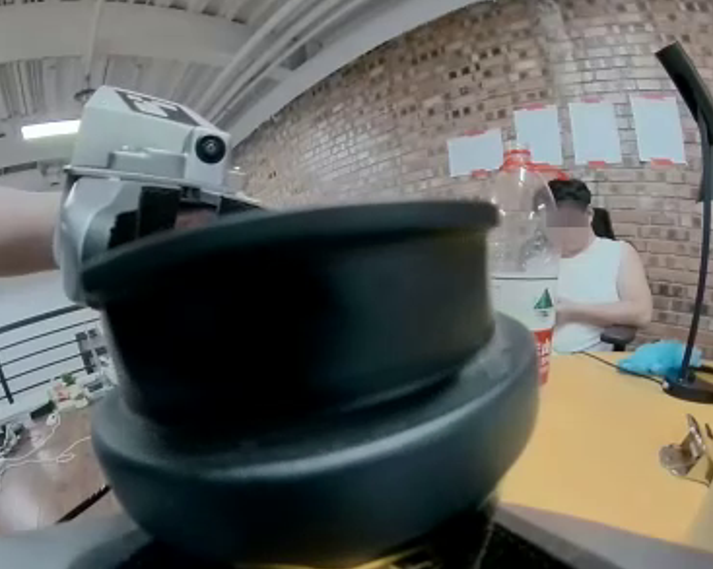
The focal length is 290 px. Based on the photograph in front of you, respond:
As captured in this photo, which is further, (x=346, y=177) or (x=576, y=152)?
(x=346, y=177)

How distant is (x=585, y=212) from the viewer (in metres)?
0.951

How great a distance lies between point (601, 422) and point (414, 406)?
38.6 cm

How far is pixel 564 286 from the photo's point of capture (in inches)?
39.02

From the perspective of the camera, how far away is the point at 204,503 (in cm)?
3.6

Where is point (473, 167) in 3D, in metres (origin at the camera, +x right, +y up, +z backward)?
(0.628, 0.655, -1.570)

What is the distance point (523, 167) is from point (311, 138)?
2.373 m

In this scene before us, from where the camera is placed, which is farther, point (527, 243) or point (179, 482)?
point (527, 243)

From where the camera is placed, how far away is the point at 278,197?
275.6 centimetres

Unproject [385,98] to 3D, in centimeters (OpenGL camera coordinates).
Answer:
(19.2, 123.2, -185.9)

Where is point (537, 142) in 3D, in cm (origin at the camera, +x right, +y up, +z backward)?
(87.9, 73.8, -132.8)

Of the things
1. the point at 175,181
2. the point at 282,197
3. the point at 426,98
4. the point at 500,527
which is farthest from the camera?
the point at 282,197

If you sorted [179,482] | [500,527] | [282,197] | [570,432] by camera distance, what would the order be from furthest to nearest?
[282,197], [570,432], [500,527], [179,482]

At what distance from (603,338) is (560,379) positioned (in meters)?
0.581

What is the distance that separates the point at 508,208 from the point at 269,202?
2861 mm

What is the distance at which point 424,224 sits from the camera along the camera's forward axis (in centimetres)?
5.1

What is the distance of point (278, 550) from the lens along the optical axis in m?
0.037

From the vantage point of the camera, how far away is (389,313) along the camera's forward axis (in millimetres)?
49

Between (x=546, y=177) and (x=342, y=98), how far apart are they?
1.508 m

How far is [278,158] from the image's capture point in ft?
8.780

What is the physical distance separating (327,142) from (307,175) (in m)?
0.324

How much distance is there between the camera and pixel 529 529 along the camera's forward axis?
0.056 m

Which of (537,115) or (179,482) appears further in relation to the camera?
(537,115)
